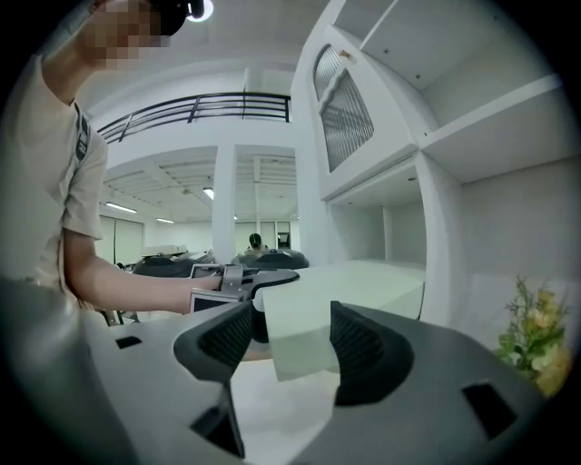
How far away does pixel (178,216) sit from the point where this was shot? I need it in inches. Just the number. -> 151.1
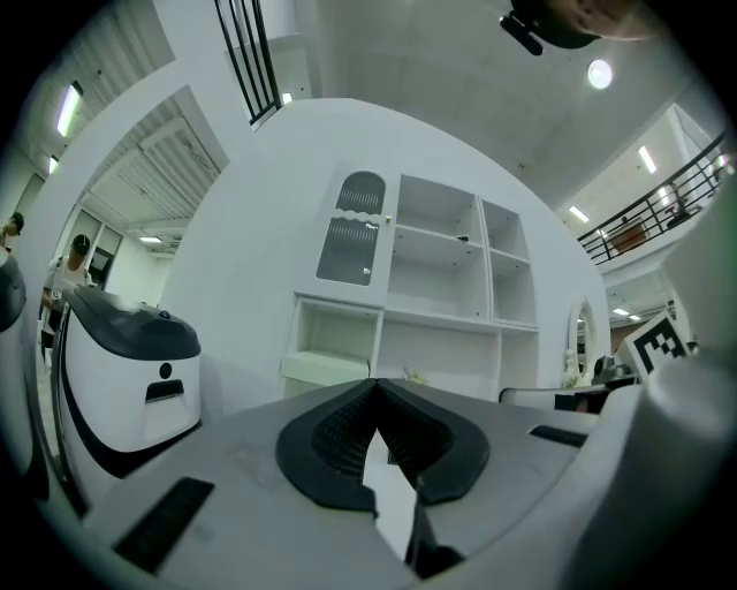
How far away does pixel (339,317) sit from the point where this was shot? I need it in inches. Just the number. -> 29.3
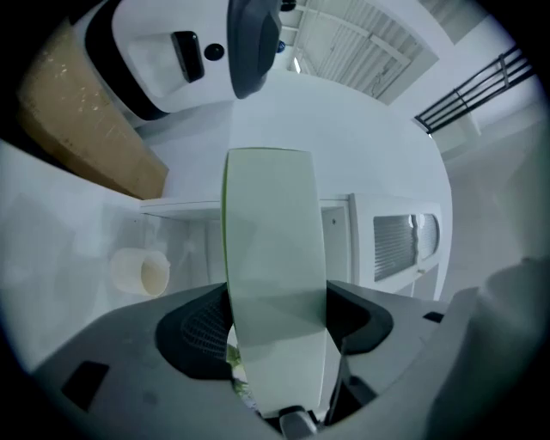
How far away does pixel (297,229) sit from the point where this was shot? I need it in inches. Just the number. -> 2.9
